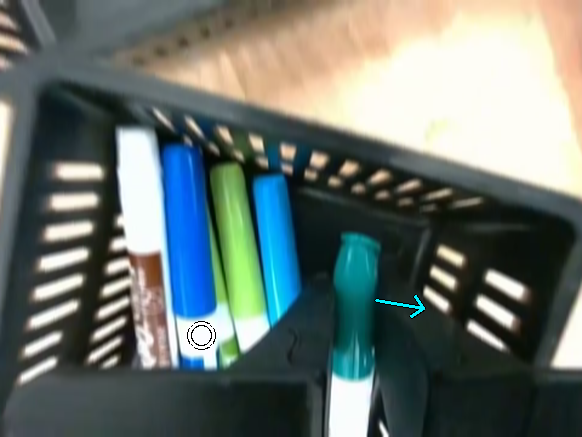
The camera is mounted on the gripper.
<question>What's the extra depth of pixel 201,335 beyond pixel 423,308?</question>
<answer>2.8 cm.</answer>
